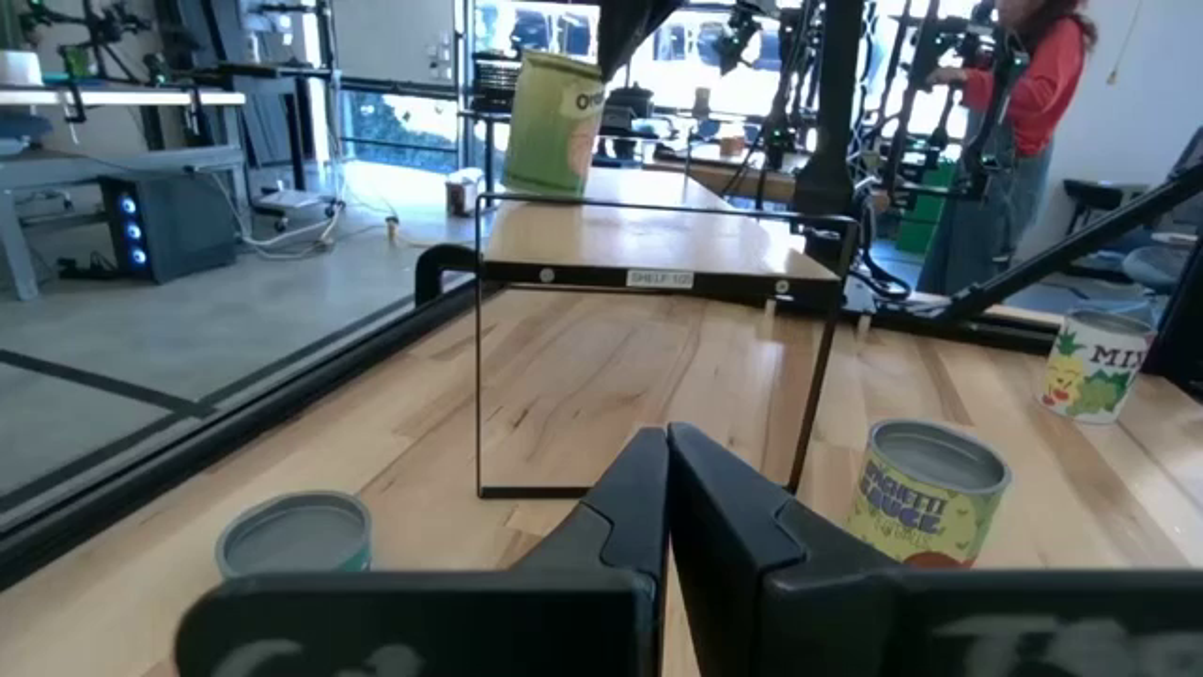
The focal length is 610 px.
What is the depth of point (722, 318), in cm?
69.1
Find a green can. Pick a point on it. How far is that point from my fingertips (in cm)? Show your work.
Where the fingertips would meet: pixel (663, 451), depth ≈ 11.0 cm
Green can: pixel (555, 123), depth ≈ 43.2 cm
Ahead = object depth - fingertip depth = 43.2 - 11.0 = 32.2 cm
Right of the fingertips ≈ -4.7 cm
Down from the fingertips ≈ -17.7 cm
Straight-line distance = √(ahead² + right² + down²) = √(32.2² + (-4.7)² + (-17.7)²) = 37.0 cm
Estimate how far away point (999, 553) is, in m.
0.357
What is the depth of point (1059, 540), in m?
0.372
